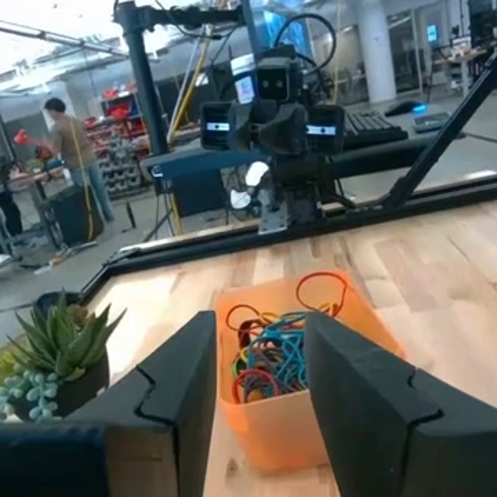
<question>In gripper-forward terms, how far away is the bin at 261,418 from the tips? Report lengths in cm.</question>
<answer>10.2 cm.</answer>
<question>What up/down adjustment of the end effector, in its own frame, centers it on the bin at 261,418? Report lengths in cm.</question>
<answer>Down 11.4 cm.</answer>
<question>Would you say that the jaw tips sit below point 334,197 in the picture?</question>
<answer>Yes.</answer>
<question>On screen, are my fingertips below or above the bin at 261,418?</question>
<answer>Above.</answer>
